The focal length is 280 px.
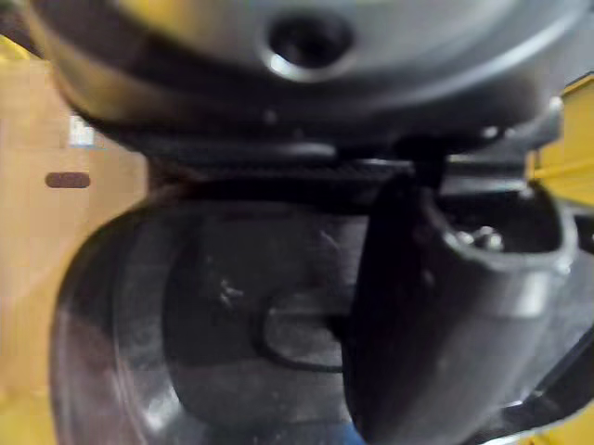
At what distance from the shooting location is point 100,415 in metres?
0.09

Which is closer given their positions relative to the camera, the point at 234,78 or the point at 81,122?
the point at 234,78

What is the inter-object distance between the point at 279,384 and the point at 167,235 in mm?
76

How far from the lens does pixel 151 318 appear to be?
3.97 inches

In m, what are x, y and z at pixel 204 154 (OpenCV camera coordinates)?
(-0.022, -0.017, 0.058)

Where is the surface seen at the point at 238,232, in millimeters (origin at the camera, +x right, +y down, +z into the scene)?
(-24, -2, 94)

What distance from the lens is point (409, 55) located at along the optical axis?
42 mm

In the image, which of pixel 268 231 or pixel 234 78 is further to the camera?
pixel 268 231

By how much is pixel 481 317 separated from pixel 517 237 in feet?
0.07

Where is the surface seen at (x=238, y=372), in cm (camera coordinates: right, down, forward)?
(-2.9, 5.5, 11.3)

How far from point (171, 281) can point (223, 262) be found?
2.0cm

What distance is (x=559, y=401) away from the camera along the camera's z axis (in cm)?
15.9

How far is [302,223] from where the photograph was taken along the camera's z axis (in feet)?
0.31

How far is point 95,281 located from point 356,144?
84 millimetres

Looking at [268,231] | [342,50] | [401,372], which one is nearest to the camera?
[342,50]

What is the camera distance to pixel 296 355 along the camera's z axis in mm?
113

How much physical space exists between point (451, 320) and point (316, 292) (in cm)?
6.1

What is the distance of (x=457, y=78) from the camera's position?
0.143ft

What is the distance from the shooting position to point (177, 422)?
0.11 meters

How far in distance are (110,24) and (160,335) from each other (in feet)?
0.32

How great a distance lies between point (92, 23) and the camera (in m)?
0.04

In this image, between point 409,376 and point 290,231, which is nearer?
point 409,376

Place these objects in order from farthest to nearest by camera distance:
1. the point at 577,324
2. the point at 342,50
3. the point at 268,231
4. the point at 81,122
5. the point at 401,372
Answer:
1. the point at 81,122
2. the point at 577,324
3. the point at 268,231
4. the point at 401,372
5. the point at 342,50
